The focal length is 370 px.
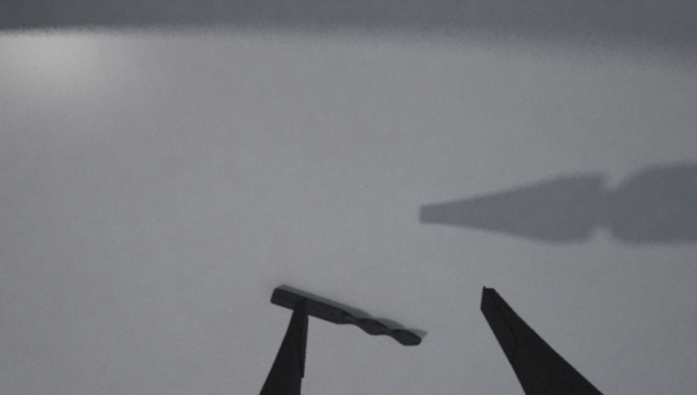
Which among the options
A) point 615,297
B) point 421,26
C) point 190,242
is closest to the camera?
point 421,26

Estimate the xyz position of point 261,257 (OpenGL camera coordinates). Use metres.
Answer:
(-0.053, -0.037, -0.229)

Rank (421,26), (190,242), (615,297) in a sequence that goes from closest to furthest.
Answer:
(421,26), (190,242), (615,297)

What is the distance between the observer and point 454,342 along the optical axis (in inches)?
10.42

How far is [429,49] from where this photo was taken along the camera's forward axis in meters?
0.181

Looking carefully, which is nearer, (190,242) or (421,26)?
(421,26)

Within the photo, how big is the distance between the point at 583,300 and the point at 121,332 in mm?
313

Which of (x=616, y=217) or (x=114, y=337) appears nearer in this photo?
(x=616, y=217)

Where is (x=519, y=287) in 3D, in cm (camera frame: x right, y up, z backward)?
(11.3, -6.0, -24.6)

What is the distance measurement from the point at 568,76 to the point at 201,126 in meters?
0.190

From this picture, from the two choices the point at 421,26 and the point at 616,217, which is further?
the point at 616,217

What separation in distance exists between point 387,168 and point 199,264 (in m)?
0.130

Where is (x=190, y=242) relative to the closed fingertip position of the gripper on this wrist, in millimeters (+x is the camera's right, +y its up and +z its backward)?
(-113, 15, -77)

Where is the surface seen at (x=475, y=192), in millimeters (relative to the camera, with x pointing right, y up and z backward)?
(73, 3, -215)

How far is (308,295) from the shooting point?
24.3cm

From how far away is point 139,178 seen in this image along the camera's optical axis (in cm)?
20.4

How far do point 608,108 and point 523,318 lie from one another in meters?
0.146

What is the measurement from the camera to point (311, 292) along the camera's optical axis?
242 mm

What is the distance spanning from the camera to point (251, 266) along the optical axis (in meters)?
0.231

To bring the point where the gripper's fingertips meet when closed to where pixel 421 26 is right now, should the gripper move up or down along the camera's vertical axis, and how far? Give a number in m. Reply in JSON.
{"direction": "up", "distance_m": 0.123}

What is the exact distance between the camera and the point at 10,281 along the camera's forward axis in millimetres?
230

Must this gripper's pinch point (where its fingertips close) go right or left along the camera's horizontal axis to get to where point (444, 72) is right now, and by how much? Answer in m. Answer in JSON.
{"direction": "right", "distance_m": 0.030}

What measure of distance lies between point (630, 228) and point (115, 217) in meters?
0.308

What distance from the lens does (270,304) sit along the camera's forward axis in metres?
0.245

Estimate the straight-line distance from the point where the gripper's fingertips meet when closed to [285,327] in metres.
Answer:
0.132

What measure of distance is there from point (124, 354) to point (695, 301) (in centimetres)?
39.7

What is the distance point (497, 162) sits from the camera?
20.8 cm
